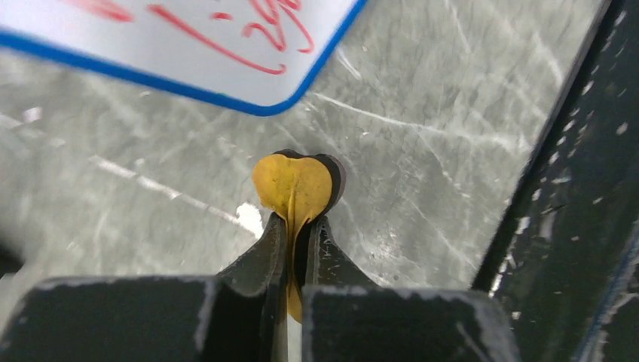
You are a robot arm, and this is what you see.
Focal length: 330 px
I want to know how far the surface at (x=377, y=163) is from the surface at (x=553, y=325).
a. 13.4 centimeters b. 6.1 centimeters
a
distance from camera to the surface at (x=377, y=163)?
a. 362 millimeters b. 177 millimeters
b
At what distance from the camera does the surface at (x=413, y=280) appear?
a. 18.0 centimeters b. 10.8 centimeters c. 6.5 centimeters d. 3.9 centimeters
a
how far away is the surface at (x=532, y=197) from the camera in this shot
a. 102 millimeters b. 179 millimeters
b
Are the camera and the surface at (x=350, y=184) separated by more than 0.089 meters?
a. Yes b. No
a
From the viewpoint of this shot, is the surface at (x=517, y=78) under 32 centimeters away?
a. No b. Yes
b
